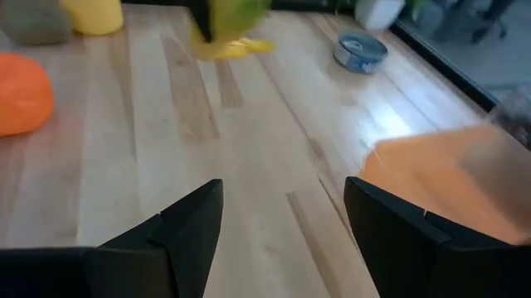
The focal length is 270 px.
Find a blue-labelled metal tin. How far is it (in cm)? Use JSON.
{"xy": [360, 53], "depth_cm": 43.5}
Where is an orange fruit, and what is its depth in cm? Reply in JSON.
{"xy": [26, 89], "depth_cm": 22.8}
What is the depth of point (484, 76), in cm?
255.3
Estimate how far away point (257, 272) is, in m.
0.213
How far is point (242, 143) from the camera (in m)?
0.298
